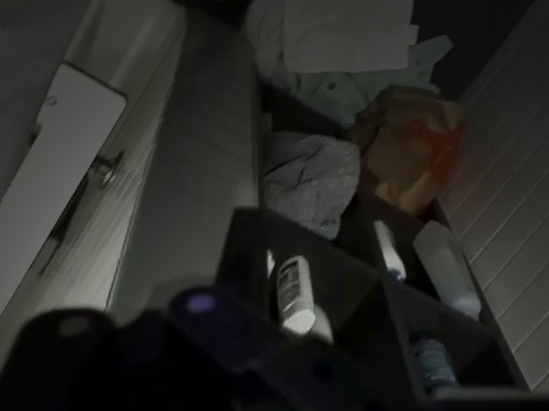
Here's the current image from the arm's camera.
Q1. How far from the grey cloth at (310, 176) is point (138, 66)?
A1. ~0.54 m

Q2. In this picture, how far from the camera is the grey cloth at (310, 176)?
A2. ~1.14 m

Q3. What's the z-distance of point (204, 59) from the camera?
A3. ~1.30 m

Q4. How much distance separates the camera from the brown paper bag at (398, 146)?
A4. ~1.33 m

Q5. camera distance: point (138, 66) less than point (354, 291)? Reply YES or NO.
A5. NO

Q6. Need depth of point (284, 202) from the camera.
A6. ~1.12 m

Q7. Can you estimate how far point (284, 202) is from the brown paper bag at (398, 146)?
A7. ~0.32 m

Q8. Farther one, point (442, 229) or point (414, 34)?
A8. point (414, 34)

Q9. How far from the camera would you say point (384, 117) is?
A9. ~1.35 m

